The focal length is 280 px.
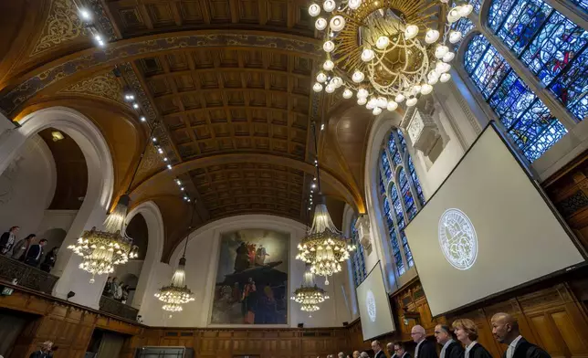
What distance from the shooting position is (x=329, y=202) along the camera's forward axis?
1515cm

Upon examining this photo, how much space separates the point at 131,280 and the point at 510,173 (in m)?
18.2

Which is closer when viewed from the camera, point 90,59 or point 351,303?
point 90,59

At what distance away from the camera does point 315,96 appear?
962 centimetres

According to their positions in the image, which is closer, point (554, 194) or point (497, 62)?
point (554, 194)

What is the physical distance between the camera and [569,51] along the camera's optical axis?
3.30m

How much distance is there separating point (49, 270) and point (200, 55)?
28.3 feet

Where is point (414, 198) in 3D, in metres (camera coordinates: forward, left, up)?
(7.27, -3.20, -0.52)

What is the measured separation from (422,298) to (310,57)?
7.03 metres

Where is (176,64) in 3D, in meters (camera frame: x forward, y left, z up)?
(9.01, 3.84, 3.75)

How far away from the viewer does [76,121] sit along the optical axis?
9.20 meters

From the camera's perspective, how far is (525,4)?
12.8 ft

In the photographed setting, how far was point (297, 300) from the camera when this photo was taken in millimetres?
12375

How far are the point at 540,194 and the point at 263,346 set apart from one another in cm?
1510

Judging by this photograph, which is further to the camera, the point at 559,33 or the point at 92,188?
the point at 92,188

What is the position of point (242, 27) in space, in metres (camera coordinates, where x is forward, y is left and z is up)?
(7.68, 1.44, 4.21)

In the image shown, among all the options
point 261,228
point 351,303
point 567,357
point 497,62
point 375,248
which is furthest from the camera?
point 261,228

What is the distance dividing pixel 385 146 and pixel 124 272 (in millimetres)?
15714

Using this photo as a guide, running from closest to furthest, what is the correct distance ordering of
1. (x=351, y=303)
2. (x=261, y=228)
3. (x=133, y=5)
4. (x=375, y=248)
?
(x=133, y=5) → (x=375, y=248) → (x=351, y=303) → (x=261, y=228)

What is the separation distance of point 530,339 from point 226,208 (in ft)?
53.5

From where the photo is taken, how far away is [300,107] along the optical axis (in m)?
10.5

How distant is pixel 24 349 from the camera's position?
7906 millimetres

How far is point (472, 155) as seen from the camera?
166 inches
